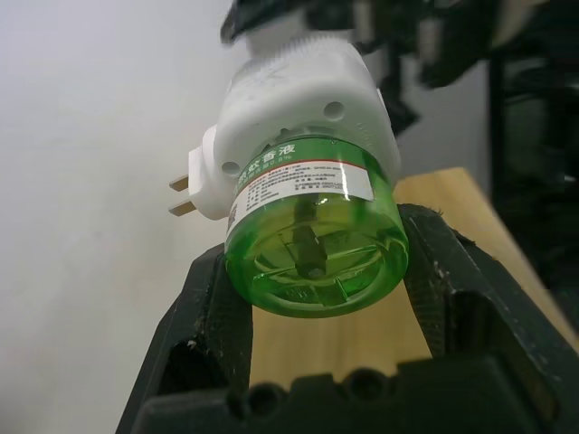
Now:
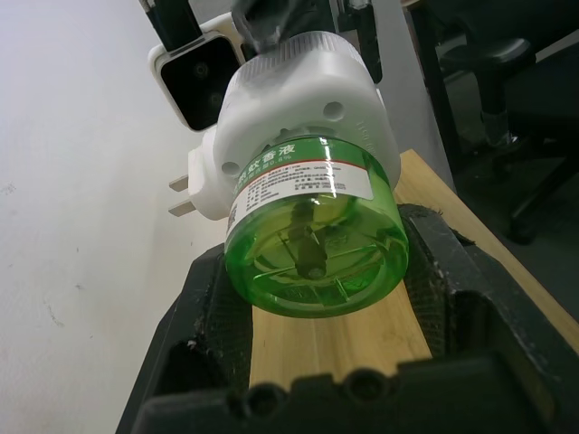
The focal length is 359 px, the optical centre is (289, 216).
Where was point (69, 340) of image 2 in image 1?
[82, 283]
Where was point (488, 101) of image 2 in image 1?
[551, 134]
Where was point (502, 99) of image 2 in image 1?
[568, 135]
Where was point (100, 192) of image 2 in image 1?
[143, 139]
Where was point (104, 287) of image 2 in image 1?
[126, 237]
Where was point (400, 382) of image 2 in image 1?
on the gripper
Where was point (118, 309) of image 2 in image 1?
[136, 263]
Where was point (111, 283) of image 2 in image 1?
[134, 234]
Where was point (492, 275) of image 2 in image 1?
on the gripper
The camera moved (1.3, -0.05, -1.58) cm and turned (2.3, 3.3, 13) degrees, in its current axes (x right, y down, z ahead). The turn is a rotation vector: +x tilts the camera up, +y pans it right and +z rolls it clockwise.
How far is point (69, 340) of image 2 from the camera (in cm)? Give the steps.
Same point in image 1: (82, 283)
Lens distortion: small
With the camera's turn undone = (82, 283) rotated by (-2.3, -3.3, -13) degrees = (74, 350)
Disparity in y = 350 - 340 = 10 px
Pixels from centre = 350 - 216 = 134 px
Depth = (focal length * move down - pixels from centre * move ahead) / disparity = (359 * (-0.05) - 134 * (-1.58)) / 10 = (-17.95 - (-211.72)) / 10 = 193.77 / 10 = 19.4 cm
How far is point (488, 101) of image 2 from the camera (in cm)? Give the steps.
Same point in image 1: (551, 134)
Lens distortion: small
With the camera's turn undone = (551, 134) rotated by (-2.3, -3.3, -13) degrees = (496, 100)
Disparity in x = 496 - 488 = 8 px, too small to triangulate
Estimated depth: about 85.4 cm
